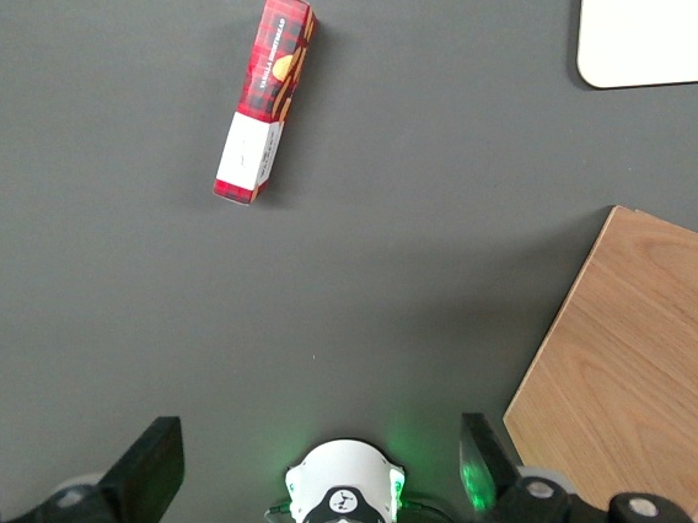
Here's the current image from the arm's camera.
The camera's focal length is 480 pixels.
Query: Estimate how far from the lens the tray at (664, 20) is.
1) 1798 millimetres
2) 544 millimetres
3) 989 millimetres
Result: 2
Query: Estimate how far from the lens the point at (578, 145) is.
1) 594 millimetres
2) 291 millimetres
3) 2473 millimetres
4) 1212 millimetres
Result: 1
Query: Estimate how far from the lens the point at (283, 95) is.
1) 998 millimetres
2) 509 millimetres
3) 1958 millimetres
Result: 2
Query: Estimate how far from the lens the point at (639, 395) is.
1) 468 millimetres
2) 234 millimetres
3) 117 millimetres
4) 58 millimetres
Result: 1
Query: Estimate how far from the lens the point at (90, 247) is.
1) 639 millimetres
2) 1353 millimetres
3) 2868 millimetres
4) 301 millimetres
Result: 1
